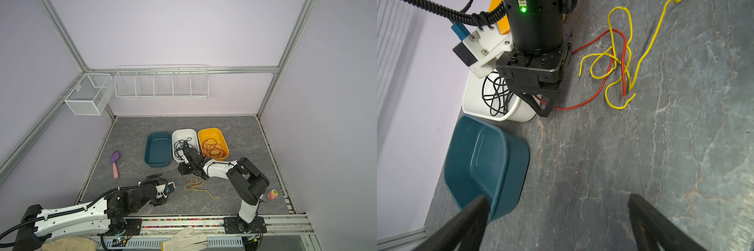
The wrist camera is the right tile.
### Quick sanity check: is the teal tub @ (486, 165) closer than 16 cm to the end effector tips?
No

